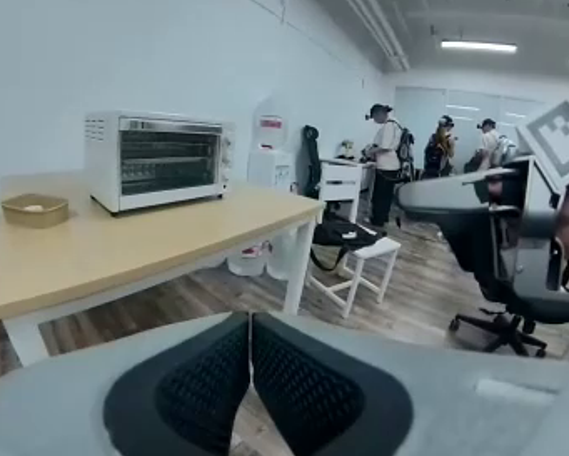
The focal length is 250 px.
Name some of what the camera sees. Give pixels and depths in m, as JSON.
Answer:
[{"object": "toaster oven", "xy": [157, 161], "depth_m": 0.623}]

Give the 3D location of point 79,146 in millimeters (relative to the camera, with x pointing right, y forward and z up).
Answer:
(-1093, 1035, 414)

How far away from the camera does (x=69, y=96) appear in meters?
0.896

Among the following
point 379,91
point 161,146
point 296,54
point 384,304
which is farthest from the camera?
point 379,91

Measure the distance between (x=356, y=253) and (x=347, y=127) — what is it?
3.061m

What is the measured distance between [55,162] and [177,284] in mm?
1081

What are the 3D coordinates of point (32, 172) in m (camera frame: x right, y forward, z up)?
(-1.243, 0.869, 0.235)

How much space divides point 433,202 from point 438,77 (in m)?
6.061

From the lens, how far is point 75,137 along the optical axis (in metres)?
1.005

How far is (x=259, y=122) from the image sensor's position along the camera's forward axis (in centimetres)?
209.3

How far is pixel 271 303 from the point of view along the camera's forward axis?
1.615 metres

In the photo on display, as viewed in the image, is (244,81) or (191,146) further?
(244,81)

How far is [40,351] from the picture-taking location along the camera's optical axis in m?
0.302

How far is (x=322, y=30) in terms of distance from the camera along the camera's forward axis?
2.601 m

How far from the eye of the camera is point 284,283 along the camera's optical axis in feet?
6.091

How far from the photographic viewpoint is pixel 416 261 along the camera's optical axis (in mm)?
2439

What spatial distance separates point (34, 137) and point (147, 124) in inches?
37.04

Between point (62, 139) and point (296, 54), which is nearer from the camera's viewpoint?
point (62, 139)
